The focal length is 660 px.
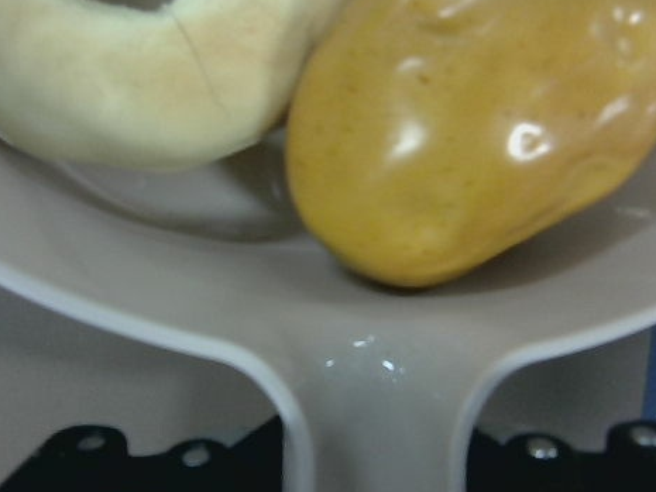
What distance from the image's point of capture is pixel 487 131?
0.408 feet

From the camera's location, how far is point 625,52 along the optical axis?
0.416 ft

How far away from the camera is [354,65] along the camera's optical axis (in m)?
0.13

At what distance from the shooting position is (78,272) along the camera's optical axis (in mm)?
129

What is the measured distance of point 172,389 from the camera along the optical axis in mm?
186

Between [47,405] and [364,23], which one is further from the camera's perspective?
[47,405]

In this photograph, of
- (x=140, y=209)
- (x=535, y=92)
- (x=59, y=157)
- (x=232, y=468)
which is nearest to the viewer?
(x=232, y=468)

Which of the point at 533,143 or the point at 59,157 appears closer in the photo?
the point at 533,143

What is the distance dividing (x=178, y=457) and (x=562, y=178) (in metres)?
0.09

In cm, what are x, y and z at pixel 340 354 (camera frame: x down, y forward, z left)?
(2.1, 12.6, -0.2)

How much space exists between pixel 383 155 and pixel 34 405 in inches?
4.78

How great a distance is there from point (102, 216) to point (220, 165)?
0.03 m

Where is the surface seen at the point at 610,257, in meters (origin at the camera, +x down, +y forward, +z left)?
(0.003, 0.150, -0.063)

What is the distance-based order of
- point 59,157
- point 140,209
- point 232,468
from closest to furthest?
point 232,468 < point 59,157 < point 140,209

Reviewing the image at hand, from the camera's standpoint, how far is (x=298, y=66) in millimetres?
141

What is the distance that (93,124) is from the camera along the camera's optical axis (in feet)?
0.45

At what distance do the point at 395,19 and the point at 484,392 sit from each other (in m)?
0.07

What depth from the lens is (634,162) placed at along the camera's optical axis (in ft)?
0.45

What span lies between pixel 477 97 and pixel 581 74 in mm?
21

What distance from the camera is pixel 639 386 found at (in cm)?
21.5

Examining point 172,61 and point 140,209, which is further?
point 140,209

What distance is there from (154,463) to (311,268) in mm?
68

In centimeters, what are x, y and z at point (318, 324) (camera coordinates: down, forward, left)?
(1.6, 13.2, 0.2)
